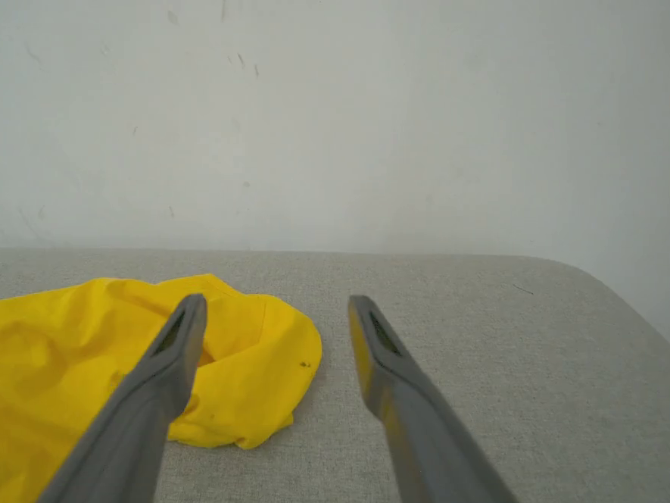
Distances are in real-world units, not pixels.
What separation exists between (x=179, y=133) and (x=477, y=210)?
446 mm

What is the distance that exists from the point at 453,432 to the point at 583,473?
9.50 inches

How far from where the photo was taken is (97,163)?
51.8 cm

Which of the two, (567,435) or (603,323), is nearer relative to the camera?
(567,435)

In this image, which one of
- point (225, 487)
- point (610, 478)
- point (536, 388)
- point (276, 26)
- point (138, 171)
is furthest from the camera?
point (138, 171)

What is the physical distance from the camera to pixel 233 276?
15.67 inches

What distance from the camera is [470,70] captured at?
479 millimetres

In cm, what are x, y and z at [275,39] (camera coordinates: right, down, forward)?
(-7.2, -25.8, 44.7)

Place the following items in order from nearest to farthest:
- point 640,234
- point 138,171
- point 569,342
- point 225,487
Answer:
1. point 225,487
2. point 569,342
3. point 138,171
4. point 640,234

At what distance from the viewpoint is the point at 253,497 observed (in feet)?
0.669

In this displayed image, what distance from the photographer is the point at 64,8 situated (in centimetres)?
41.1

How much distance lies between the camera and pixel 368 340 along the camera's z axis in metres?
0.092

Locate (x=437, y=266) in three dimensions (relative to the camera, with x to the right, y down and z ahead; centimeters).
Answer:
(11.8, 1.7, 45.7)

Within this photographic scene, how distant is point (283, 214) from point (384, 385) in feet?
1.669

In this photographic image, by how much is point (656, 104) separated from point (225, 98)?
1.793 feet

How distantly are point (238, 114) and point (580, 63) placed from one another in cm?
42.3

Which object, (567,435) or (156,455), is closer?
(156,455)

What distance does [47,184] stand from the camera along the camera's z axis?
53.3cm

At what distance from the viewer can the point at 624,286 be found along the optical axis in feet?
2.167

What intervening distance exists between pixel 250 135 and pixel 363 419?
39.8 centimetres

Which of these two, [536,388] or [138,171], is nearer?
[536,388]

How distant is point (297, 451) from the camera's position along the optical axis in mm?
229

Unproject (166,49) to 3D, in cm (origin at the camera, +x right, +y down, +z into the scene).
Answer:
(-21.2, -25.6, 44.5)
